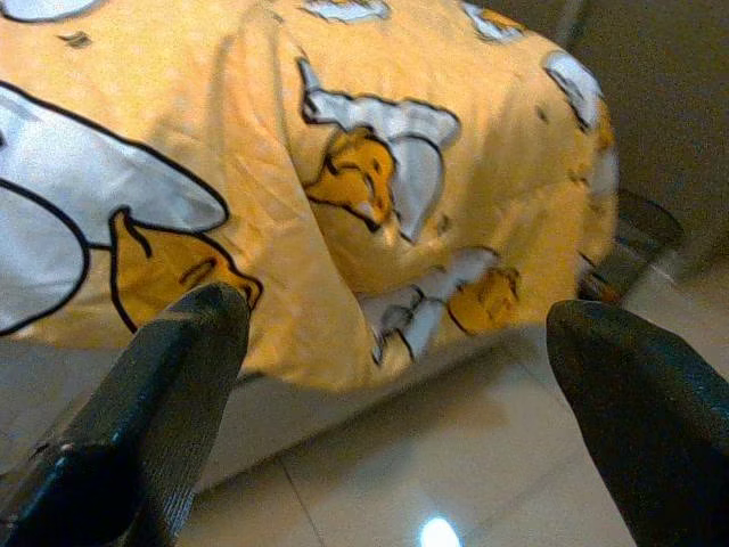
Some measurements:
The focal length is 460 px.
> The spot at <190, 246> to the spot at <114, 220>, how far in mm? Roughly is fine. Just the number.
67
> Is the spot at <26, 264> located more distant from the camera compared to the spot at <198, 178>? (yes/no)
no
> Out of the spot at <384, 213> and the spot at <190, 246>, which is closer in?
spot at <190, 246>
> Would you say the spot at <229, 174> sits under 280 millimetres away from the camera? (yes/no)
no
